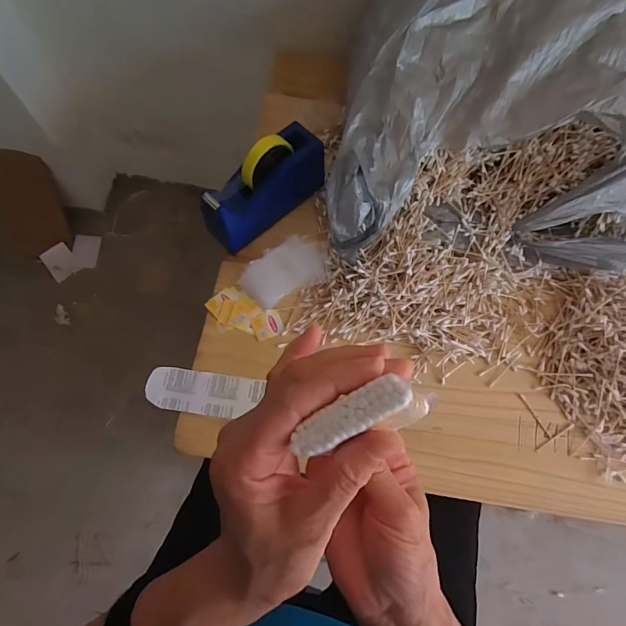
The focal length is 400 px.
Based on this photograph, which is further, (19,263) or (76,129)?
(19,263)

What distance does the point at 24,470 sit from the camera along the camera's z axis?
1434 millimetres

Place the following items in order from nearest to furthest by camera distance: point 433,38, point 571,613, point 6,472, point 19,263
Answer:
point 433,38, point 571,613, point 19,263, point 6,472

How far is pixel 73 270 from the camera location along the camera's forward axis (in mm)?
1088

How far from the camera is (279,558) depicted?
18.2 centimetres

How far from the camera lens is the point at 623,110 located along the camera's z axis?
0.501 metres

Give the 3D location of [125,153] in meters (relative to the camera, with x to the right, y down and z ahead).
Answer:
(-0.515, -0.438, 1.100)

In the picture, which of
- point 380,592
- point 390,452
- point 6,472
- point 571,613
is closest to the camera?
point 390,452

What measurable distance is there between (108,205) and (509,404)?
1.108 m

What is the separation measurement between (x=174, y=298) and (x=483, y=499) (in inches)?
37.84

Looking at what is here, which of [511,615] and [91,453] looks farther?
[91,453]

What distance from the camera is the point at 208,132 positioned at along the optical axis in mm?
1202

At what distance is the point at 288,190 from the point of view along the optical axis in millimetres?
609

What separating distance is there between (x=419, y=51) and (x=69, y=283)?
1.006 metres

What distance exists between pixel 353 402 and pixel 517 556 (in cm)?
100.9

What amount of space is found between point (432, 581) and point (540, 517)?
0.893 metres

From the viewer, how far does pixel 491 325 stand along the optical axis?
1.918 ft

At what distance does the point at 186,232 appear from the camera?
45.93 inches

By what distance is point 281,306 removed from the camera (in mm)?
597

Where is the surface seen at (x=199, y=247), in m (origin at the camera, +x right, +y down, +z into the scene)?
(-0.338, -0.194, 1.190)

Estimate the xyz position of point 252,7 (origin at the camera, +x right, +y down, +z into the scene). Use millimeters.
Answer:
(-158, -796, 1041)

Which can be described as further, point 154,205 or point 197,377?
point 154,205

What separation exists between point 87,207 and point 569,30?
1099 mm
